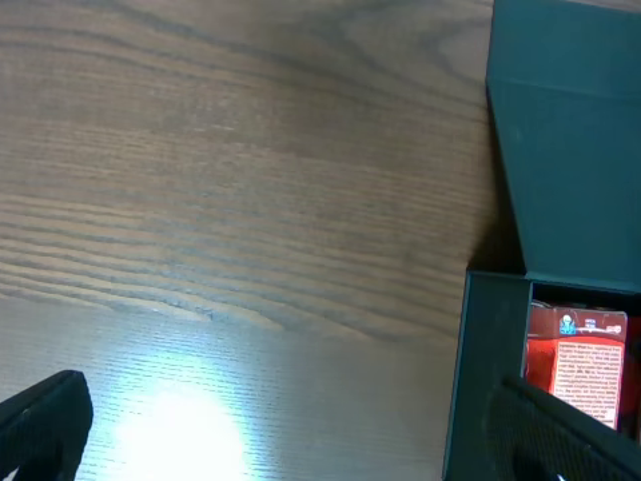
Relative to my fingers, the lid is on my right.
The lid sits 37.4 cm from the camera.
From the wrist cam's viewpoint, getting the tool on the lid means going up.
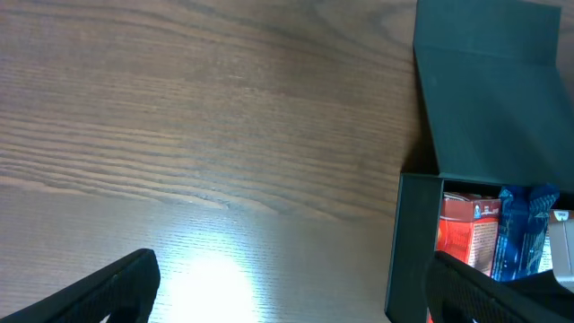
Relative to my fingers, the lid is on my right.
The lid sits 33.4 cm from the camera.
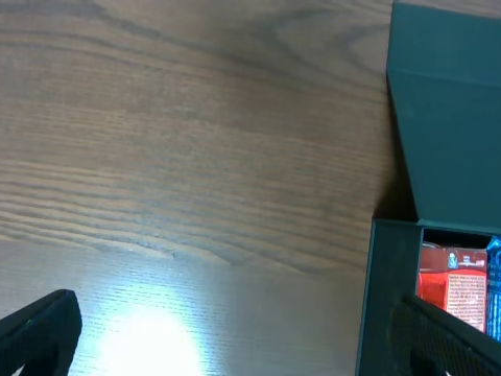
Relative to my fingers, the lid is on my right.
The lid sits 37.9 cm from the camera.
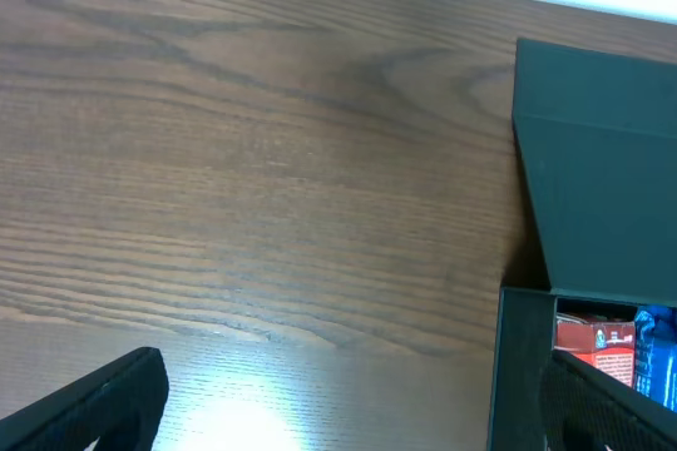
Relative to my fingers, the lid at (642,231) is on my right.
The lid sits 33.6 cm from the camera.
